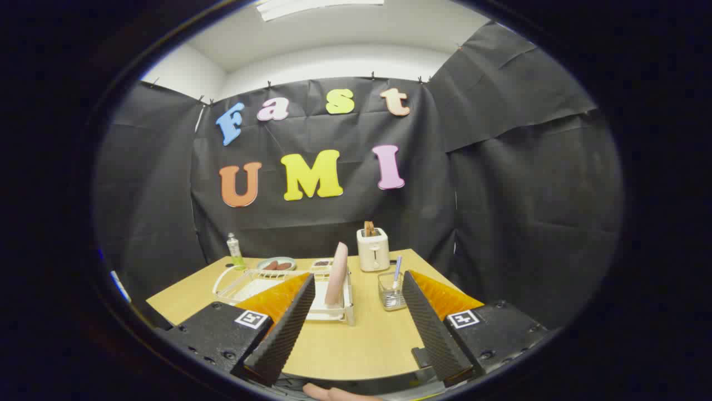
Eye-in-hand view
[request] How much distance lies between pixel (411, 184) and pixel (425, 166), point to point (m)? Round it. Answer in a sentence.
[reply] A straight line from pixel (411, 184) to pixel (425, 166) would be 0.16 m long.
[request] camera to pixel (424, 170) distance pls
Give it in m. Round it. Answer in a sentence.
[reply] The camera sees pixel (424, 170) at a depth of 1.05 m.
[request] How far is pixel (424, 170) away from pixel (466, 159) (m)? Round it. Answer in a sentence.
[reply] distance from pixel (424, 170) to pixel (466, 159) is roughly 0.29 m
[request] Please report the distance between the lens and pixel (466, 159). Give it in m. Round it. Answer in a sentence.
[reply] The distance from the camera to pixel (466, 159) is 0.88 m.
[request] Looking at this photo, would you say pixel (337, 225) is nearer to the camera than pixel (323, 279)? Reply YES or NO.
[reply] NO
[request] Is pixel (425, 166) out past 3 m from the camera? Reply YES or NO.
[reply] NO
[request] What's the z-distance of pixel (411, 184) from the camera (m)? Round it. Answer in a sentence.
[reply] Pixel (411, 184) has a depth from the camera of 1.07 m.
